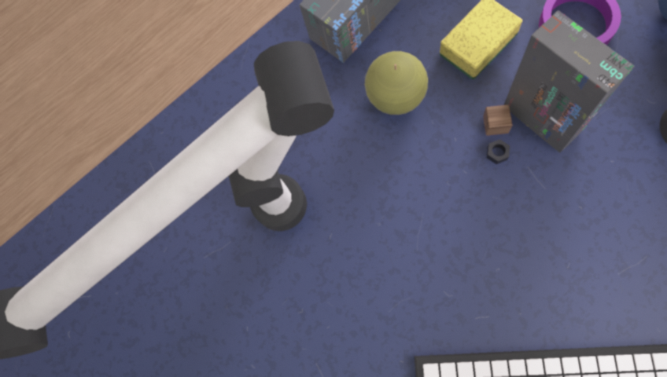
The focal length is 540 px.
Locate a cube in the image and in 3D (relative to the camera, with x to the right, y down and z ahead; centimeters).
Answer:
(497, 119), at (20.4, -8.6, 67.3)

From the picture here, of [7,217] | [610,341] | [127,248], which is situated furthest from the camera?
[7,217]

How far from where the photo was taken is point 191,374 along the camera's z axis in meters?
0.66

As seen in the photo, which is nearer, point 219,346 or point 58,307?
point 58,307

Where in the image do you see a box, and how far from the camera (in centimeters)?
(564, 80), 55.9 centimeters

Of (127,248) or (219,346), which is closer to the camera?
(127,248)

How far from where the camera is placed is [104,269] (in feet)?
1.59

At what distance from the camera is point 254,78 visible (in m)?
0.77

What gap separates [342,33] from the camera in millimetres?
696

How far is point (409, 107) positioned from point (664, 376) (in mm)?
412

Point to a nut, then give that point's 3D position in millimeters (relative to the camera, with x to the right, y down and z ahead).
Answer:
[501,146], at (213, -53, 684)

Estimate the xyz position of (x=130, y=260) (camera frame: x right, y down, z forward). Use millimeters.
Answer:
(-268, 95, 712)

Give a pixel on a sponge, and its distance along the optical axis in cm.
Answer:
(480,38), 70.3 cm

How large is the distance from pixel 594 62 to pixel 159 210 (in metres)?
0.43

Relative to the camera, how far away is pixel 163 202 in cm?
45.5

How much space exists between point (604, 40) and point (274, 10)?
4.408ft

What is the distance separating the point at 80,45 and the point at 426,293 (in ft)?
5.66

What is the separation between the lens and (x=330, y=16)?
0.68 meters

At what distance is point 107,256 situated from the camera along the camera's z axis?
476 millimetres

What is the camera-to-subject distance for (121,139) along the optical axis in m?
1.78

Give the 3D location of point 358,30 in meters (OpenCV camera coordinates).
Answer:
(0.033, -0.213, 0.726)
